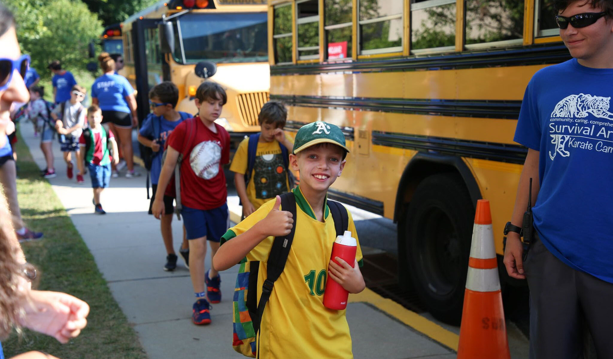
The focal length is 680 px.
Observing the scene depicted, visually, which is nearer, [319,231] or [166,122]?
[319,231]

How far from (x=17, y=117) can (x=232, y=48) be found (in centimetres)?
336

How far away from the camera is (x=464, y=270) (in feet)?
14.2

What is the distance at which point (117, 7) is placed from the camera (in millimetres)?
32094

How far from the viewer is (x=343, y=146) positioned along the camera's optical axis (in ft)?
8.16

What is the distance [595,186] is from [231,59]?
886 centimetres

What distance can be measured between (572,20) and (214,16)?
8736 millimetres

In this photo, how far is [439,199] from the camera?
4.50 metres

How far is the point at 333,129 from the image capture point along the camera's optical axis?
2.49 m

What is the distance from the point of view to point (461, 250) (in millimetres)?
4305

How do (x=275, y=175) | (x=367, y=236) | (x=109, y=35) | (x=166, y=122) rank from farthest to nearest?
(x=109, y=35), (x=367, y=236), (x=166, y=122), (x=275, y=175)

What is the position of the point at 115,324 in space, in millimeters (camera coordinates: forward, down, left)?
(4531, 965, 1267)

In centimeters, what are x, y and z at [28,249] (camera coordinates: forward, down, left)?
(663, 68, 270)

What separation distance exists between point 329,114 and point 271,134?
1530 millimetres

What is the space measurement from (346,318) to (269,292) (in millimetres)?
2297

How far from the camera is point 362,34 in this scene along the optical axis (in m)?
5.41

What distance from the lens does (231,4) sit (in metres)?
10.6

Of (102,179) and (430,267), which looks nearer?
(430,267)

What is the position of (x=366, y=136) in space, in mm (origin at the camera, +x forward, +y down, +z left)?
(5438, -345, -476)

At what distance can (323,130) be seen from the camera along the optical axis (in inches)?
96.7

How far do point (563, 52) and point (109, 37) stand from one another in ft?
51.6

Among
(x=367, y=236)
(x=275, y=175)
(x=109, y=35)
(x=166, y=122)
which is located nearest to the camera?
(x=275, y=175)

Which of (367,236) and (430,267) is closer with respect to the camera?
(430,267)
